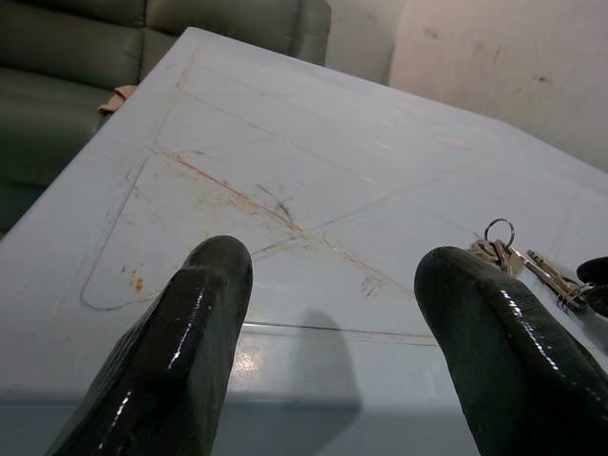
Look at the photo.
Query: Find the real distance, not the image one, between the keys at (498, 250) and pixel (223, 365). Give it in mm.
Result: 235
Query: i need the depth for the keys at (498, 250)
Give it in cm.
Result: 26.2
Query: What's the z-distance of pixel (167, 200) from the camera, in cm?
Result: 20.7
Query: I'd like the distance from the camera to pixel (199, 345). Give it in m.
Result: 0.063
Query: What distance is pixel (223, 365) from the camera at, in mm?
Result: 78
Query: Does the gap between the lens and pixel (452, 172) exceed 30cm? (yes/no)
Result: yes
